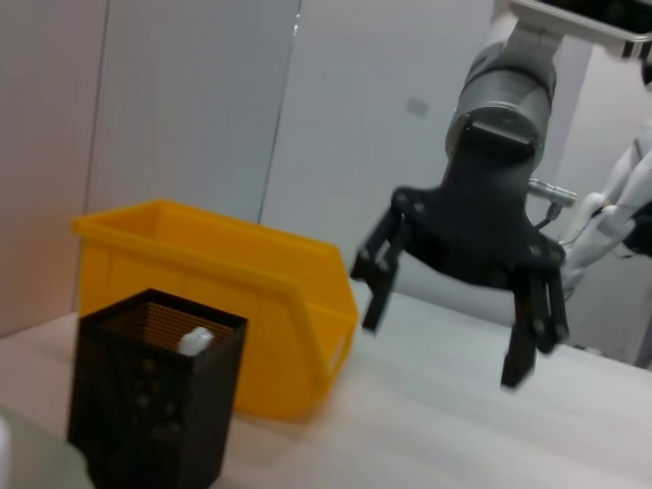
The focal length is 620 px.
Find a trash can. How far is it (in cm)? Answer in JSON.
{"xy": [153, 406], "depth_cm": 33.1}
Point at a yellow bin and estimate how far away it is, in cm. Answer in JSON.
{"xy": [283, 280], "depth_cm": 44.1}
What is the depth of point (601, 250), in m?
1.840
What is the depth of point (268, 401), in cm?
47.7
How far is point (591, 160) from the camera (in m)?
2.390
